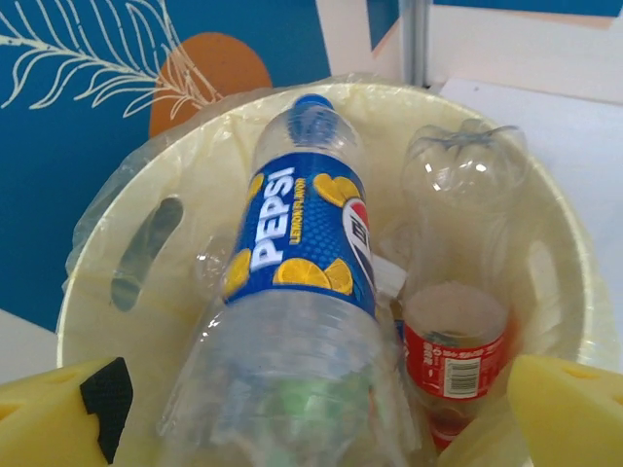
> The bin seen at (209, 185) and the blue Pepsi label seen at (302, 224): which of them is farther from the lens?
bin
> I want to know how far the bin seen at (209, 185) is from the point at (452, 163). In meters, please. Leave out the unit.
0.19
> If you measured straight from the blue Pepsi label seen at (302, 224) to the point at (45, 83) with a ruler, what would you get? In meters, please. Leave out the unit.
0.20
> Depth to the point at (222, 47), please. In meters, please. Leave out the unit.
0.34
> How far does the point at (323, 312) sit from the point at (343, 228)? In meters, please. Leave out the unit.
0.05
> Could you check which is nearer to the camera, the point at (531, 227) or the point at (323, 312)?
point at (323, 312)
